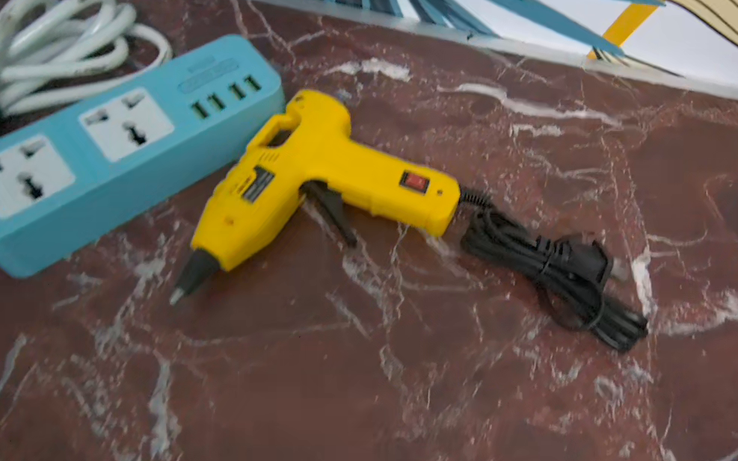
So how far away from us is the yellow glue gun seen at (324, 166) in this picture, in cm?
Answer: 28.5 centimetres
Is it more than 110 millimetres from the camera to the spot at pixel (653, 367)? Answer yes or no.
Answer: yes
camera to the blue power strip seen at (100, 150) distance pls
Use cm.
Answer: 28.0 centimetres
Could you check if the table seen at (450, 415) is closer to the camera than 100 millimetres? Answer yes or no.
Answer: no
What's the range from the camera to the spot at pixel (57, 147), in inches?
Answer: 11.1 inches
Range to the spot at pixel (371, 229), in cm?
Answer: 29.4 centimetres
